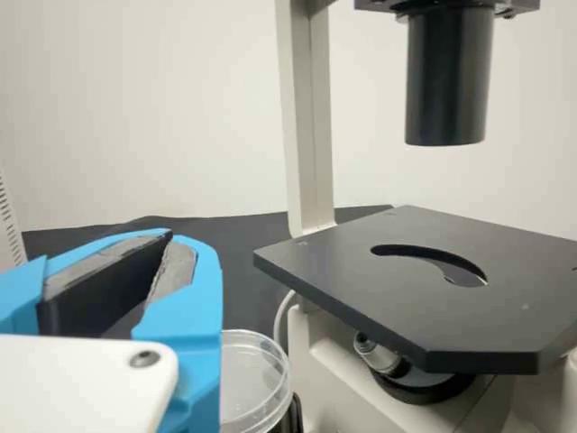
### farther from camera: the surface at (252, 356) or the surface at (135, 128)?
The surface at (135, 128).

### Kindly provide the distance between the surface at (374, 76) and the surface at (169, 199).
Straight line: 65.2 cm.

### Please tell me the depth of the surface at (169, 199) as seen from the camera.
The camera is 112.9 cm from the surface at (169, 199).

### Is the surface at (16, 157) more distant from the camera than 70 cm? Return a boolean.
True

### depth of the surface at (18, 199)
Its depth is about 112.3 cm.

